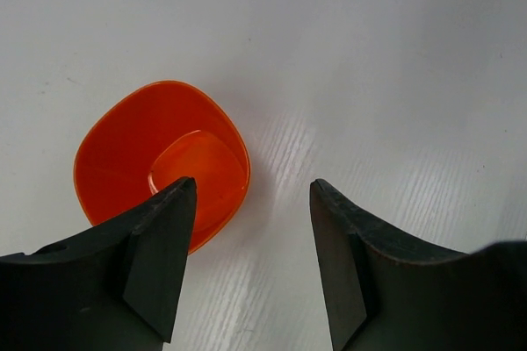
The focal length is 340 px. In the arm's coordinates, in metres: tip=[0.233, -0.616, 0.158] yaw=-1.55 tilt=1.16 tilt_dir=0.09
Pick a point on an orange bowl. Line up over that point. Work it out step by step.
Orange bowl: at (167, 132)
Spot straight below the gripper: (281, 207)
Offset right in the image ≈ -0.090 m
Offset up in the image ≈ 0.060 m
Image right, in the arm's axes = (cos(yaw), sin(yaw)) = (cos(-1.55), sin(-1.55)) = (0.021, -1.000)
Image up, in the arm's axes = (-sin(yaw), cos(yaw)) = (1.000, 0.021)
Move = offset right · image right + offset up · image up = -0.090 · (0.021, -1.000) + 0.060 · (1.000, 0.021) = (0.058, 0.091) m
New position = tip + move = (0.233, -0.616) + (0.058, 0.091) = (0.291, -0.525) m
Distance to move = √(0.058² + 0.091²) = 0.108 m
Already lined up (within 0.02 m)? 0.108 ≥ 0.02, so no
